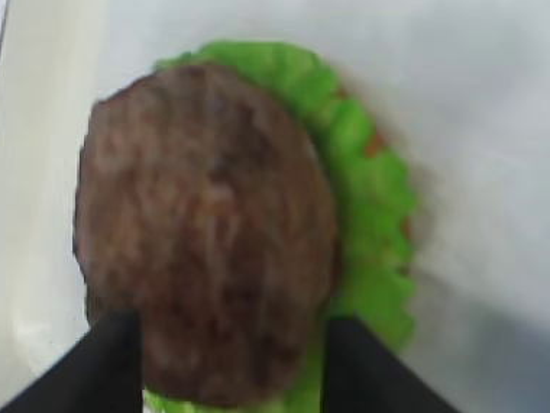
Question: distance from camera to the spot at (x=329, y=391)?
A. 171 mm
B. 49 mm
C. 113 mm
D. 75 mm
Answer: C

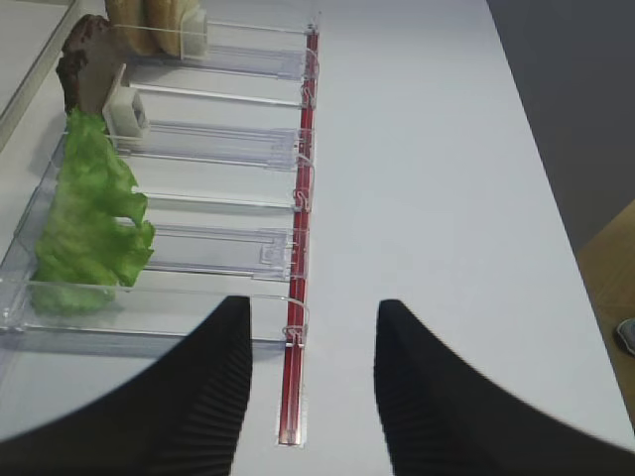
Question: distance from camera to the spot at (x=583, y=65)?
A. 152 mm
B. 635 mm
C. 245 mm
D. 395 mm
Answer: B

